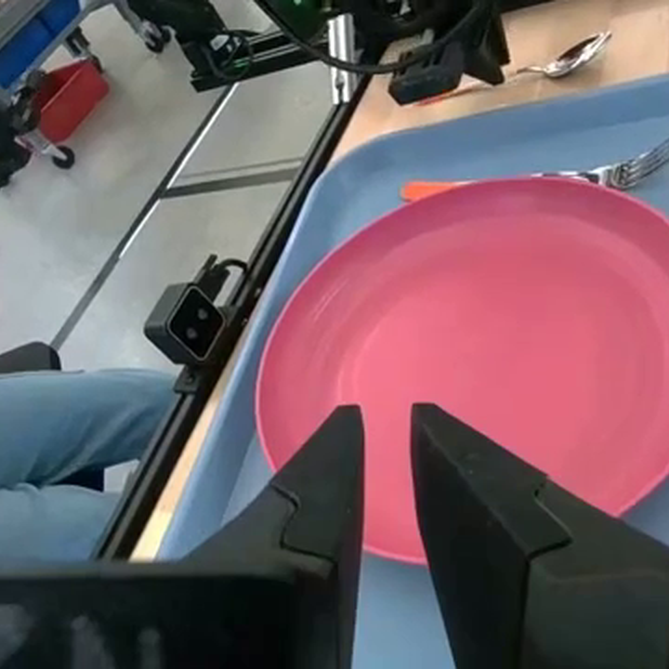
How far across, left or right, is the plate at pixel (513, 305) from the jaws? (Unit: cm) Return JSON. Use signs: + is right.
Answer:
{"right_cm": 9.4}
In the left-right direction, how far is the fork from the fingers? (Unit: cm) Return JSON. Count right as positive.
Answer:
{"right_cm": 16.8}
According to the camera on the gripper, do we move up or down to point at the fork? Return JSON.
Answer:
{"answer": "up"}
